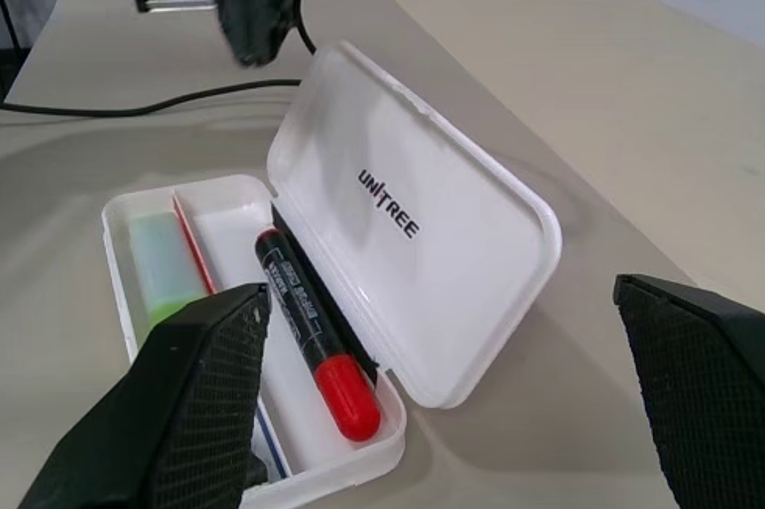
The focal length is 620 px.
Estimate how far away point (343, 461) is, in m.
0.19
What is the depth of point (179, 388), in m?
0.07
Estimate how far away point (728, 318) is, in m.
0.07
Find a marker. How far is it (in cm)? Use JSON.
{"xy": [340, 383], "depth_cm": 20.8}
